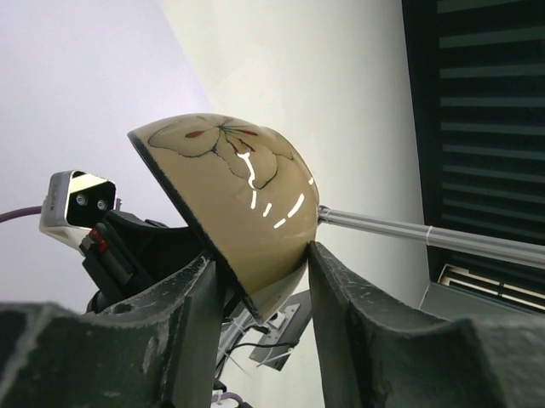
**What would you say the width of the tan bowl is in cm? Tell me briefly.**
The breadth of the tan bowl is about 8.1 centimetres.

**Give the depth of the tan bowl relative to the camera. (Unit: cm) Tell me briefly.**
The z-distance from the camera to the tan bowl is 12.0 centimetres.

